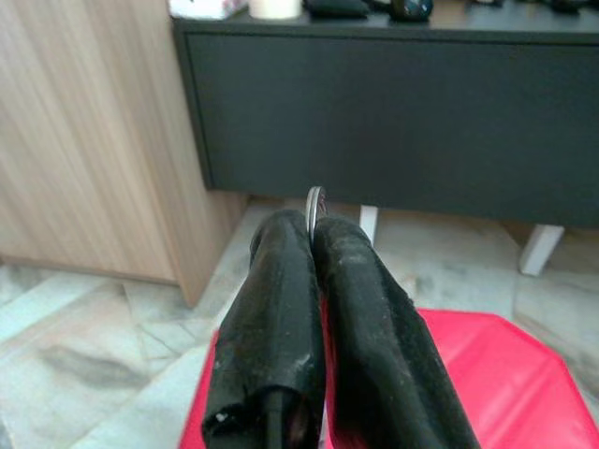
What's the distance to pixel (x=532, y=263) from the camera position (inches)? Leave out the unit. 35.1
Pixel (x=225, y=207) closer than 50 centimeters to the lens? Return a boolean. false
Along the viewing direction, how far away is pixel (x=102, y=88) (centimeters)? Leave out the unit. 54.1
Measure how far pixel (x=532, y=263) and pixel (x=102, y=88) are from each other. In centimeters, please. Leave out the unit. 95.5
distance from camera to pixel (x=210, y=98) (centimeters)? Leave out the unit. 69.7
